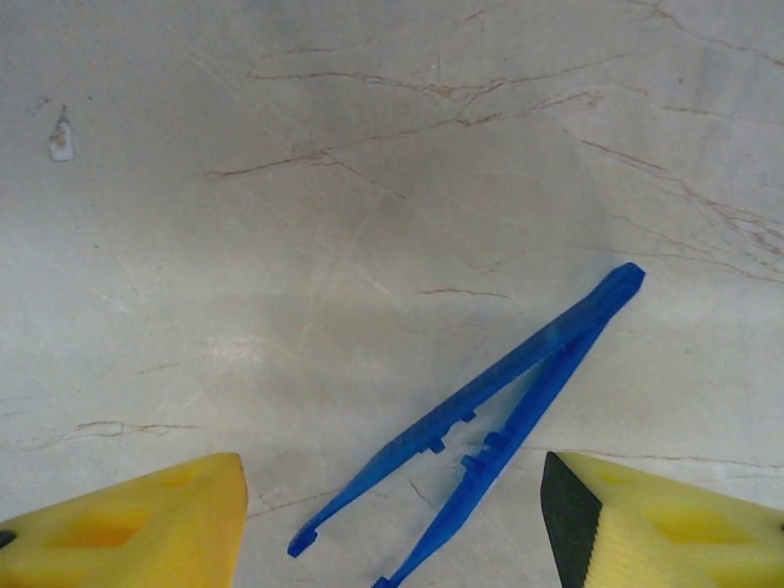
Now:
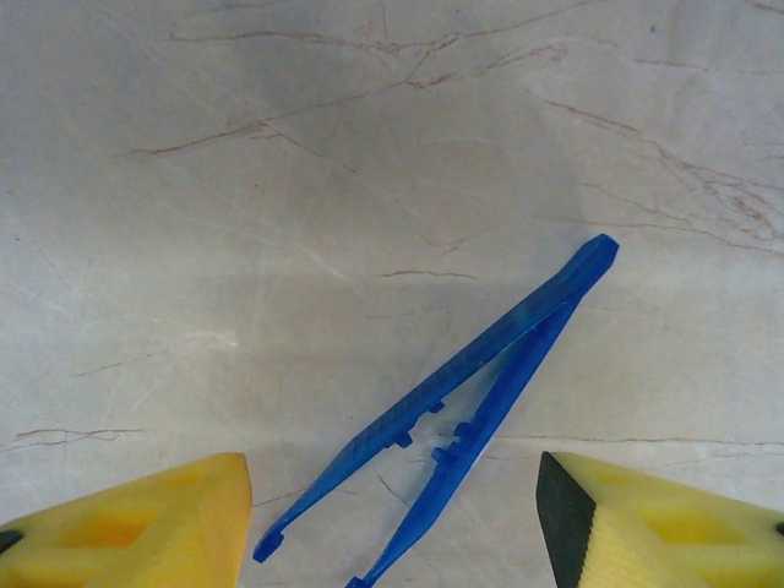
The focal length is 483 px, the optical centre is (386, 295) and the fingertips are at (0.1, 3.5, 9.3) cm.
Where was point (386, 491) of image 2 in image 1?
[416, 495]
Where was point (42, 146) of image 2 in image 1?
[125, 165]
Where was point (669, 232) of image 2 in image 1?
[692, 262]
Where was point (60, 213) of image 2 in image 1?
[136, 225]
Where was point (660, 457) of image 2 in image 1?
[679, 474]
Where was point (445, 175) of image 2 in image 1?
[486, 204]
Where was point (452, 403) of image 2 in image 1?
[484, 414]
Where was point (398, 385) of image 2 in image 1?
[433, 394]
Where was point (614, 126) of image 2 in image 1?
[642, 165]
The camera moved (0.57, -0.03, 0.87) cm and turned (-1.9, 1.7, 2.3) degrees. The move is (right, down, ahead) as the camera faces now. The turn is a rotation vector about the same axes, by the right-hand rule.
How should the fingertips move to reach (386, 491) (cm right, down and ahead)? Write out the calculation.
Same point in image 1: (416, 495)
Lens distortion: small
Without the rotation = (416, 495) rotated by (1.9, -1.7, -2.3) degrees = (409, 475)
Parallax in x = 409 − 386 = 23 px
Pixels from centre = 409 − 386 = 23 px
Depth = (focal length × move right − pixels from centre × move ahead) ÷ parallax = (483 × 0.57 − 23 × 0.87) ÷ 23 = (275.31 − 20.01) ÷ 23 = 255.3 ÷ 23 = 11.1 cm
Right of the camera = (x − centre x) × depth ÷ focal length = (386 − 386) × 11.1 ÷ 483 = 0.0 cm
Down from the camera = (y − centre y) × depth ÷ focal length = (491 − 295) × 11.1 ÷ 483 = 4.5 cm
Offset = (right, down, depth) − fingertips = (0.0, 4.5, 11.1) − (0.1, 3.5, 9.3) = (-0.1, 1.0, 1.8) cm
If I closed now, would that point be between the fingertips? maybe
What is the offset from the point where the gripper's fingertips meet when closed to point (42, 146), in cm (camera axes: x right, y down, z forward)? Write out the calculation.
Same point in image 1: (125, 165)
Lens distortion: small
Without the rotation = (125, 165) rotated by (1.9, -1.7, -2.3) degrees = (98, 156)
Parallax in x = 98 − 42 = 56 px
Pixels from centre = 98 − 386 = -288 px
Depth = (focal length × move right − pixels from centre × move ahead) ÷ parallax = (483 × 0.57 − (-288) × 0.87) ÷ 56 = (275.31 − (-250.56)) ÷ 56 = 525.87 ÷ 56 = 9.4 cm
Right of the camera = (x − centre x) × depth ÷ focal length = (42 − 386) × 9.4 ÷ 483 = -6.7 cm
Down from the camera = (y − centre y) × depth ÷ focal length = (146 − 295) × 9.4 ÷ 483 = -2.9 cm
Offset = (right, down, depth) − fingertips = (-6.7, -2.9, 9.4) − (0.1, 3.5, 9.3) = (-6.8, -6.4, 0.1) cm
If I closed now, would that point be between the fingertips? no
